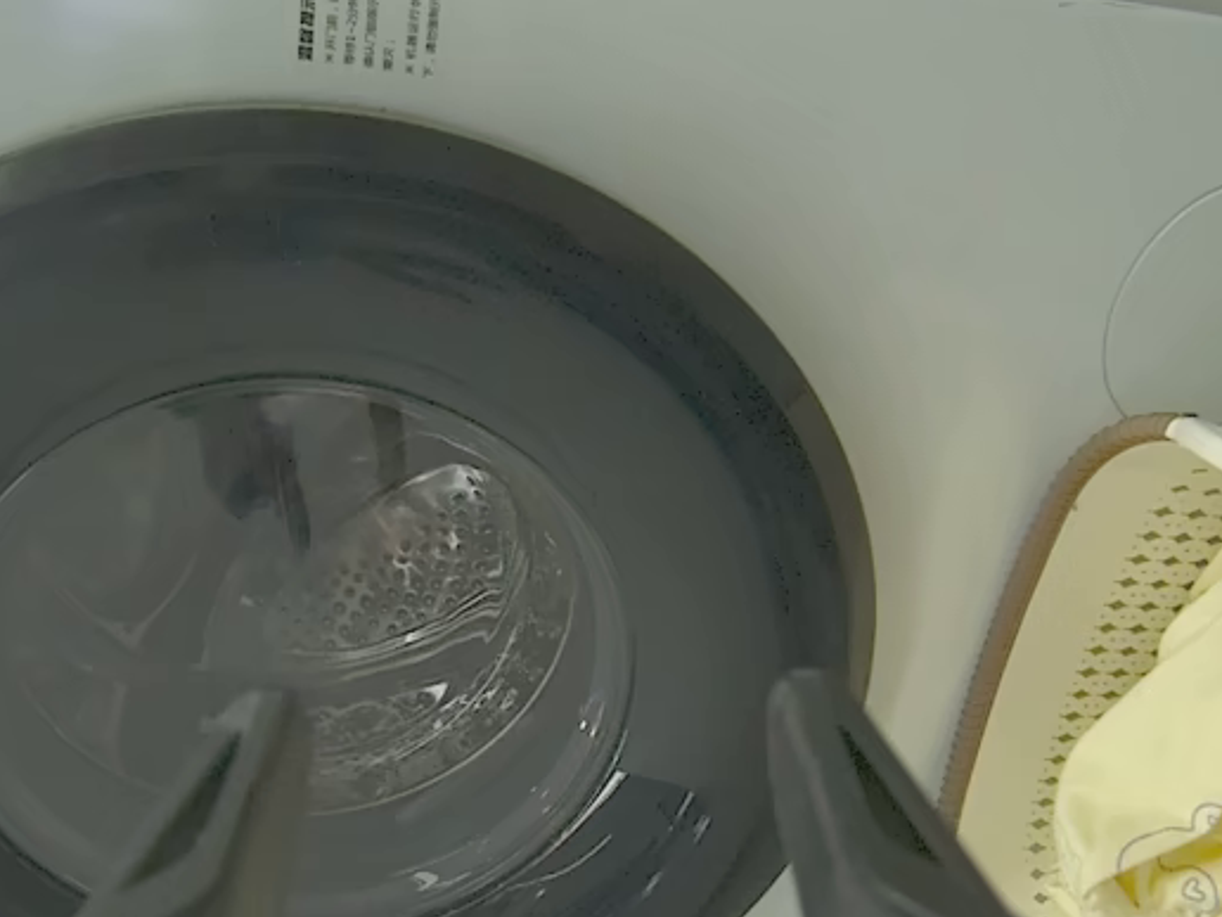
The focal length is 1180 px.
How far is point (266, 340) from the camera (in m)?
0.413
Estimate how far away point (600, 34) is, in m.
0.391
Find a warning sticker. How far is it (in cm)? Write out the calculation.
Location: (363, 15)
Edges: (297, 13), (441, 26)
Size in the image = sqrt((441 - 297)^2 + (26 - 13)^2) = 145 px
Real size ≈ 4.6 cm
Depth = focal length * real size / size in the image = 1180 * 4.6 / 145 = 37.4 cm
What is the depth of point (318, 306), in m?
0.402
